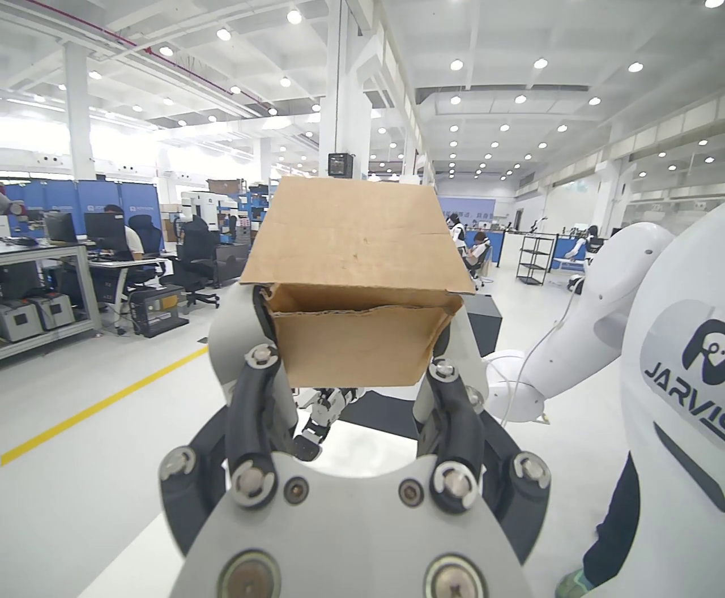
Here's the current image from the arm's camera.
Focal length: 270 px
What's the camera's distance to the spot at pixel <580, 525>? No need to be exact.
114cm.
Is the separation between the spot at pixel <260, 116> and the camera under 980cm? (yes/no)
Yes.
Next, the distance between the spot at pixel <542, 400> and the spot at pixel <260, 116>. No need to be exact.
785cm.
